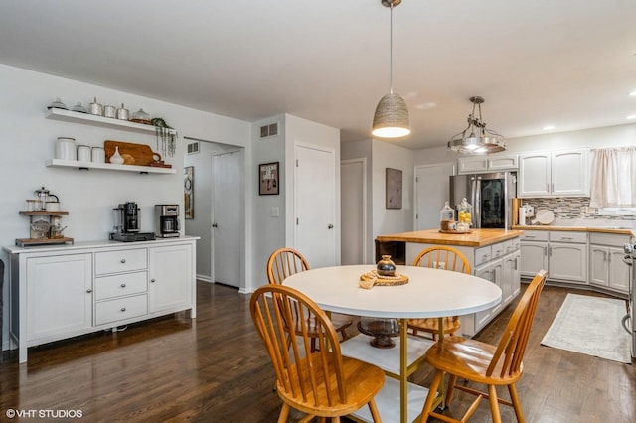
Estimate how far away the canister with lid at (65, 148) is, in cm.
306.1
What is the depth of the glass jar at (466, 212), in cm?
392.5
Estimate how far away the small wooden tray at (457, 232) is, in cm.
375.6
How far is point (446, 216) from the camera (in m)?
3.885
